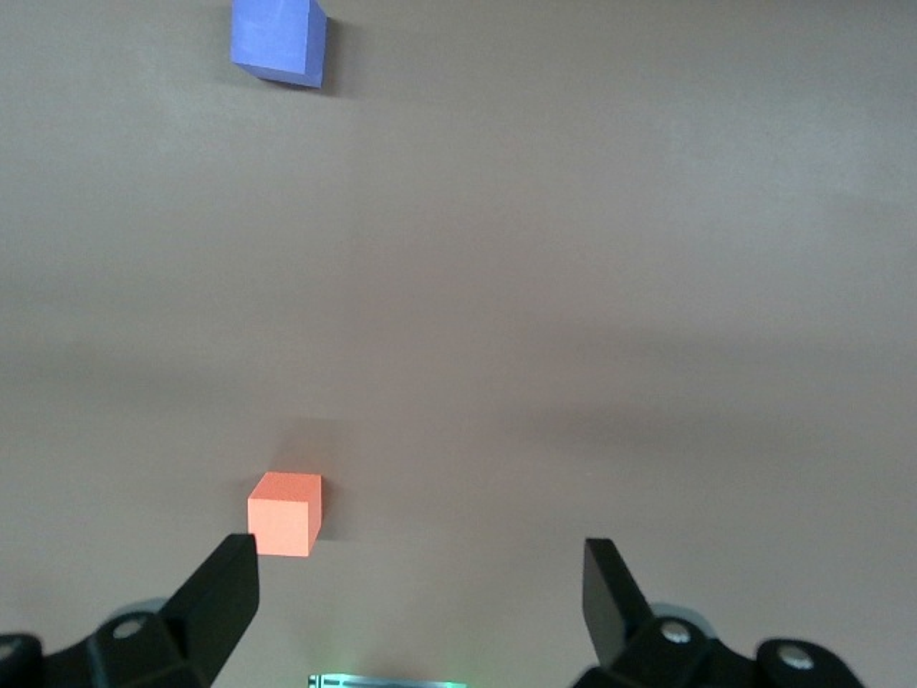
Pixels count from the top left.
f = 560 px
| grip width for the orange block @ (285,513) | 7.4cm |
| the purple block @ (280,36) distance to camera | 44.0cm |
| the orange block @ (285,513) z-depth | 55.2cm |
